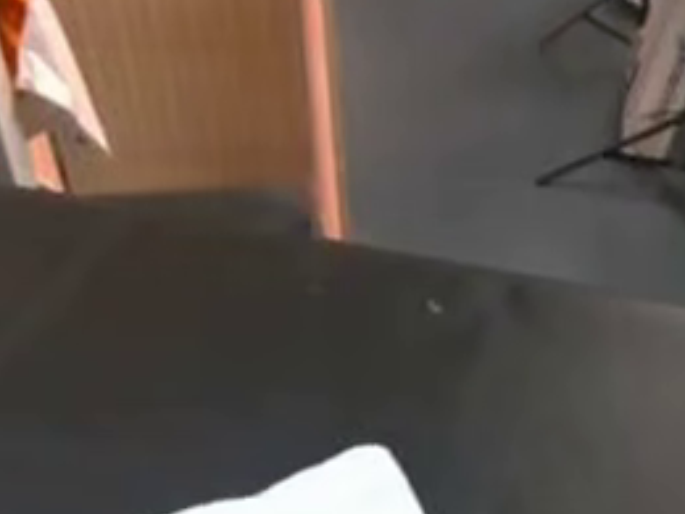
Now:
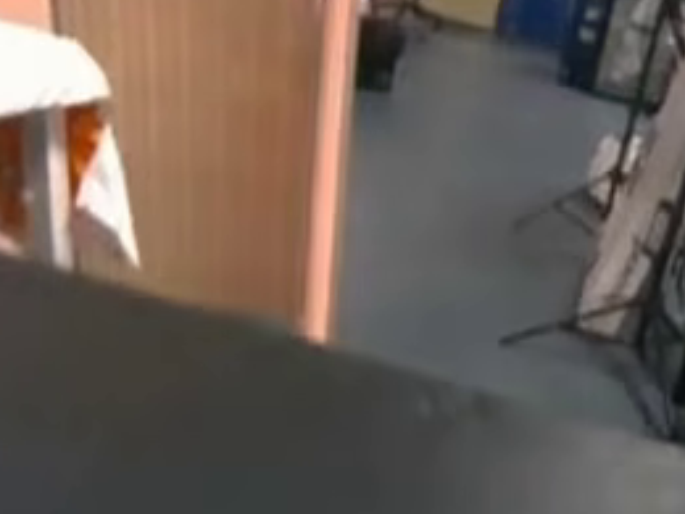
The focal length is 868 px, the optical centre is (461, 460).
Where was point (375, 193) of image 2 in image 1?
[382, 29]
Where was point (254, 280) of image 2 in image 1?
[249, 150]
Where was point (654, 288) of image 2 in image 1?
out of view
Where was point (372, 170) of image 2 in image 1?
[376, 2]
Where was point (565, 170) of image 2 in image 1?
out of view
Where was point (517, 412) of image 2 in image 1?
[568, 301]
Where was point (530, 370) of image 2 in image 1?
[575, 210]
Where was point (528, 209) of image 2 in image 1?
[554, 24]
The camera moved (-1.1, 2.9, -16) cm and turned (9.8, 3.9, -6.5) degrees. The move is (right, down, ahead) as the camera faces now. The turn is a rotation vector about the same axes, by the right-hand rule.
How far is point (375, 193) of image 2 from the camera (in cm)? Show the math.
In image 1: (382, 29)
Lens distortion: small
Corrected for the turn = (382, 29) rotated by (-9.8, -3.9, 6.5) degrees = (368, 190)
Disparity in x = 368 - 375 = -7 px, too small to triangulate
Depth ≈ 335.4 cm
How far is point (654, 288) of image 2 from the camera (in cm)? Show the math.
In image 1: out of view, so can't triangulate
Depth ≈ 220.5 cm
